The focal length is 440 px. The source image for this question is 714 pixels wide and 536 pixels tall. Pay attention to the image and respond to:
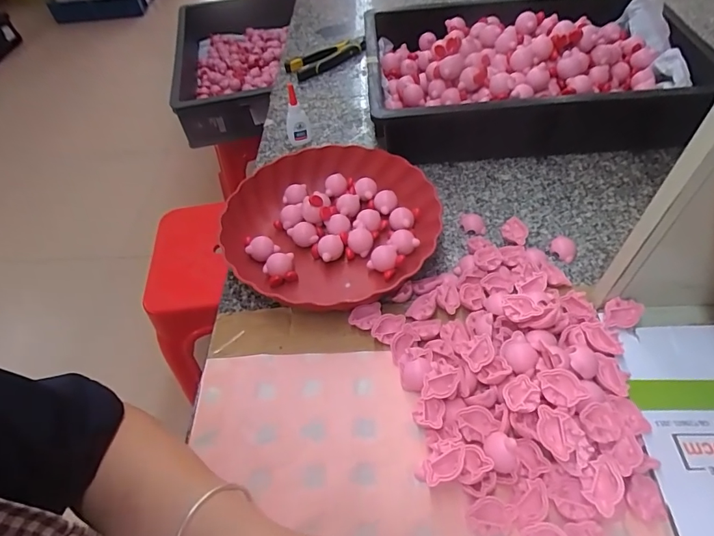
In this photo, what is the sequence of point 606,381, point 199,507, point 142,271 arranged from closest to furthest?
point 199,507 < point 606,381 < point 142,271

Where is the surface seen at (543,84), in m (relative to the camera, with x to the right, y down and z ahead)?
(0.236, -0.232, 0.555)

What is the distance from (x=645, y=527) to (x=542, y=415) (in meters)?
0.104

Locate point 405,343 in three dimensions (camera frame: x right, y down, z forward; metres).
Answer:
(0.045, 0.070, 0.408)

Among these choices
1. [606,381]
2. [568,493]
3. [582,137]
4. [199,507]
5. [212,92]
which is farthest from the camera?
[212,92]

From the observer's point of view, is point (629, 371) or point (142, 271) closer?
point (629, 371)

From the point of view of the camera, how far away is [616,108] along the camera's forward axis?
20.48 inches

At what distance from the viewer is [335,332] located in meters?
0.437

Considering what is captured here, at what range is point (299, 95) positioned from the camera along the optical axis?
27.91 inches

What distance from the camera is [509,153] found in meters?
0.577

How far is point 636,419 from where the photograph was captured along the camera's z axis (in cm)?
34.6

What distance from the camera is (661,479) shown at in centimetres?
32.5

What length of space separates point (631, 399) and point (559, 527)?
0.120 meters

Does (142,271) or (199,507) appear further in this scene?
(142,271)

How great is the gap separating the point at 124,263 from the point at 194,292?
90.0cm

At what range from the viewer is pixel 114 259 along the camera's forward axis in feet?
4.985

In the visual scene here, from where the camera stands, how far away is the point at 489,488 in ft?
1.078

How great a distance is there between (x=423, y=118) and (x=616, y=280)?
0.895ft

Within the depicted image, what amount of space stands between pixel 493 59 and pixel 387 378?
462mm

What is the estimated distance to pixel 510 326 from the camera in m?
0.406

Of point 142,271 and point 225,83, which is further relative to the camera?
point 142,271

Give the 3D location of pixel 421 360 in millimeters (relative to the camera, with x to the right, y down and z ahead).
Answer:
(57, 83, 392)
